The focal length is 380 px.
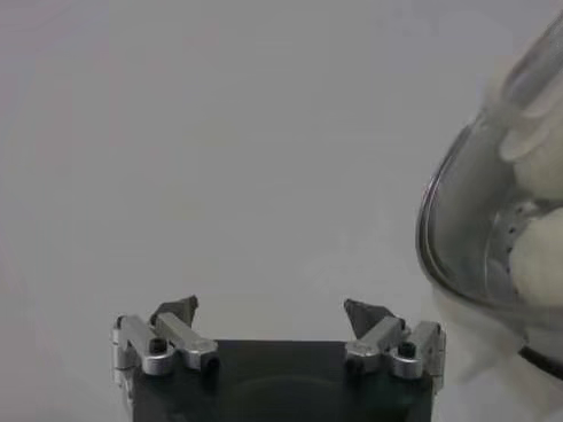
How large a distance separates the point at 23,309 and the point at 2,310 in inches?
1.44

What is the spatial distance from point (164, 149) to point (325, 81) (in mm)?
247

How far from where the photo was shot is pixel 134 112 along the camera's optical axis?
526 millimetres

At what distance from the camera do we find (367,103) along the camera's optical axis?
530 millimetres

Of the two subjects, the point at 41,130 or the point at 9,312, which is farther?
the point at 9,312

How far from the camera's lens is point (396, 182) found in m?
0.560

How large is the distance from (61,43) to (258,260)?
418 millimetres

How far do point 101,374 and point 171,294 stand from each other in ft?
0.673

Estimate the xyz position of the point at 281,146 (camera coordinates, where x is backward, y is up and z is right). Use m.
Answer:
(-0.543, 0.093, -0.001)

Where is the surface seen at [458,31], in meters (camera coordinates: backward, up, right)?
(-0.511, 0.237, 0.232)

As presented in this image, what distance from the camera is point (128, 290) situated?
59.6cm

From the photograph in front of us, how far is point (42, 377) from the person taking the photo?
63.2cm

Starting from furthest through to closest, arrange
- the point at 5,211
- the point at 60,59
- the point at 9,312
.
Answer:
the point at 9,312 > the point at 5,211 > the point at 60,59

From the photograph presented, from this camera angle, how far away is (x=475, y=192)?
331 millimetres

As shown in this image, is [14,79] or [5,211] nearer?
[14,79]

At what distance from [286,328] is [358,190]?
0.816 ft

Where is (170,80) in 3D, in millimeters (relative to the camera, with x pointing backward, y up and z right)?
(-518, 182, -156)

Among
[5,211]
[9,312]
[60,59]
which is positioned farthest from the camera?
[9,312]

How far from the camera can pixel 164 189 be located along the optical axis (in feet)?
1.826

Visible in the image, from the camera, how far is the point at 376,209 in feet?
1.866

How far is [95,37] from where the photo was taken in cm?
49.9

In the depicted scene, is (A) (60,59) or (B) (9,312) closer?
(A) (60,59)

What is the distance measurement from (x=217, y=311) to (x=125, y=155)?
282 mm
